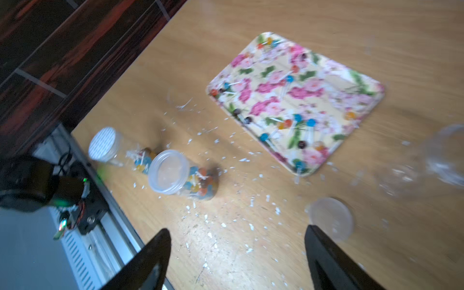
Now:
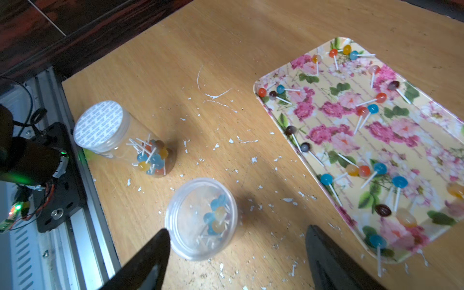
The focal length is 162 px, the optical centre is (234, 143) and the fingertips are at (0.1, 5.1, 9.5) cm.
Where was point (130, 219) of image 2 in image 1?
[140, 208]
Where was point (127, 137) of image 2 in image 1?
[124, 149]
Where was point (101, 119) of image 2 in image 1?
[103, 140]
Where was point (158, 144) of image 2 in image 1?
[147, 150]
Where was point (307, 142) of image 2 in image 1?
[248, 117]
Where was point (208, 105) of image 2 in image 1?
[179, 114]
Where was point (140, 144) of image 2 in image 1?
[134, 153]
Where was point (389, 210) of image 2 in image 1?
[304, 143]
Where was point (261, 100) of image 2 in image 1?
[213, 98]
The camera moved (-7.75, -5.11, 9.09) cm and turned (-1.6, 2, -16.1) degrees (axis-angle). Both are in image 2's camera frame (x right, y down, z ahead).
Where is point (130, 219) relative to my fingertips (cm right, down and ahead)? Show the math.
Same point in image 1: (140, 208)
Lens distortion: small
Corrected for the turn = (140, 208) rotated by (1.6, -2, 16.1) degrees = (119, 175)
Disparity in y = 175 - 219 = -44 px
Pixels from centre = 175 - 143 = 32 px
Depth = (focal length * move down - pixels from centre * move ahead) / disparity = (162 * (-5.11) - 32 * 9.09) / (-44) = (-827.82 - 290.88) / (-44) = -1118.7 / (-44) = 25.4 cm
Right of the camera ≈ -16.4 cm
Down from the camera ≈ 11.1 cm
From the fingertips = (right, down, depth) - fingertips = (-16.4, 11.1, 25.4) - (0.1, 5.1, 9.5) = (-16.5, 6.0, 15.9) cm
Between the fingers? no
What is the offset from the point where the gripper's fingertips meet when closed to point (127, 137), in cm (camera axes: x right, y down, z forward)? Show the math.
Same point in image 1: (124, 149)
Lens distortion: small, but non-square pixels can throw off triangulation
Estimated depth ≈ 18.0 cm
Right of the camera = (x - centre x) * depth / focal length = (127 - 234) * 18.0 / 162 = -11.9 cm
Down from the camera = (y - centre y) * depth / focal length = (137 - 143) * 18.0 / 162 = -0.7 cm
From the fingertips = (right, down, depth) - fingertips = (-11.9, -0.7, 18.0) - (0.1, 5.1, 9.5) = (-12.0, -5.8, 8.5) cm
Between the fingers? no
